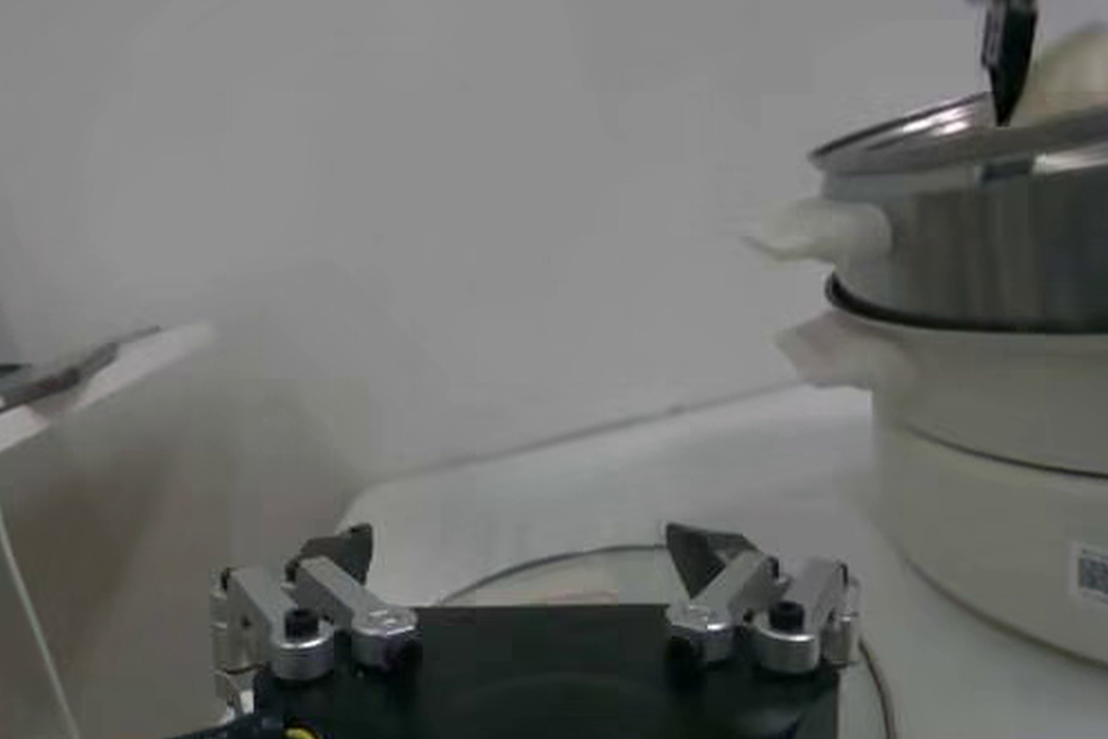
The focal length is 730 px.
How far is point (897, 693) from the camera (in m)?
0.310
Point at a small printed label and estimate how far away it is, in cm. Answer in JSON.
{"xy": [1102, 570], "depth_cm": 26.8}
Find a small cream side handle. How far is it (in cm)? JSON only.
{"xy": [828, 232], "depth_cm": 31.5}
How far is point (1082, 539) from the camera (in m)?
0.271
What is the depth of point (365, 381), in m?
0.714
